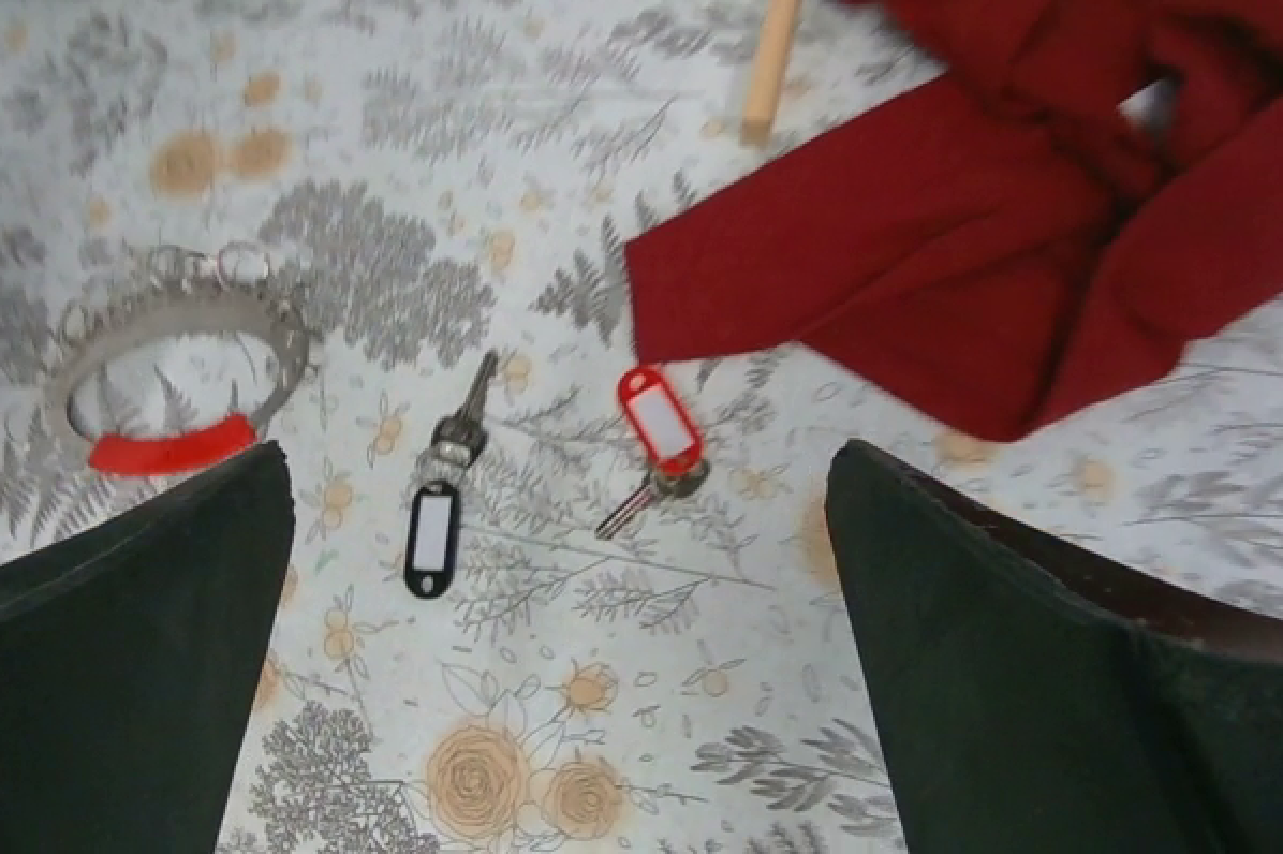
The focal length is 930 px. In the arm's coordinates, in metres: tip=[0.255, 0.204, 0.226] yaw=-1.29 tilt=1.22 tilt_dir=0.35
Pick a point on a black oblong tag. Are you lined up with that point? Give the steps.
Black oblong tag: at (430, 558)
Spot straight below the gripper: (683, 588)
Error right in the image ≈ -0.101 m
Error up in the image ≈ 0.014 m
Image right, in the arm's axes = (cos(yaw), sin(yaw)) = (cos(-1.29), sin(-1.29)) = (0.277, -0.961)
Image up, in the arm's axes = (-sin(yaw), cos(yaw)) = (0.961, 0.277)
Move = error right × image right + error up × image up = -0.101 × (0.277, -0.961) + 0.014 × (0.961, 0.277) = (-0.015, 0.101) m
Target = tip + move = (0.255, 0.204) + (-0.015, 0.101) = (0.240, 0.305) m
Distance to move = √((-0.015)² + 0.101²) = 0.102 m
Lined up (within 0.02 m)? 0.102 ≥ 0.02, so no
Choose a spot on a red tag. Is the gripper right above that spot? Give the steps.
Red tag: at (657, 415)
Spot straight below the gripper: (683, 588)
Error right in the image ≈ -0.007 m
Error up in the image ≈ 0.069 m
Image right, in the arm's axes = (cos(yaw), sin(yaw)) = (cos(-1.29), sin(-1.29)) = (0.277, -0.961)
Image up, in the arm's axes = (-sin(yaw), cos(yaw)) = (0.961, 0.277)
Move = error right × image right + error up × image up = -0.007 × (0.277, -0.961) + 0.069 × (0.961, 0.277) = (0.064, 0.026) m
Target = tip + move = (0.255, 0.204) + (0.064, 0.026) = (0.319, 0.230) m
Distance to move = √(0.064² + 0.026²) = 0.069 m
Lined up (within 0.02 m)? 0.069 ≥ 0.02, so no
